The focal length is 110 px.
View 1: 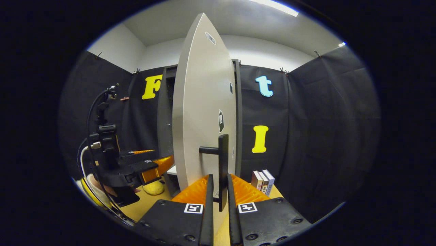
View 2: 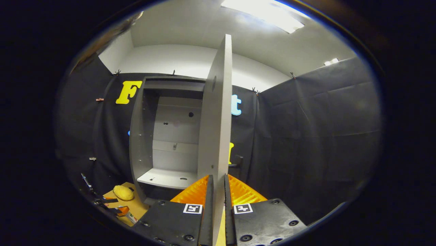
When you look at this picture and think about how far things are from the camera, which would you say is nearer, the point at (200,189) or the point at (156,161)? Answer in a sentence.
The point at (200,189) sits closer.

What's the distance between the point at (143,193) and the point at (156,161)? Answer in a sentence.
I'd say 22.4 cm.

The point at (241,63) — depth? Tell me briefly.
Roughly 165.1 cm from the viewpoint.

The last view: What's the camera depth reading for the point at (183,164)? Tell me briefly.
Depth: 51.8 cm.

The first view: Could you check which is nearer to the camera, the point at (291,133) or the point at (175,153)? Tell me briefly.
The point at (175,153).

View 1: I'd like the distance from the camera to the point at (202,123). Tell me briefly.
15.0 cm or so.

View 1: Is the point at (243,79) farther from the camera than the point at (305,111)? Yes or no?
Yes.

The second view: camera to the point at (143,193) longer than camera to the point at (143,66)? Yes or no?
No.

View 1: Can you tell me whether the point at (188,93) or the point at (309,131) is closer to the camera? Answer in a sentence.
The point at (188,93) is closer.

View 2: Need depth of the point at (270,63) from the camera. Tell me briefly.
About 184.9 cm.

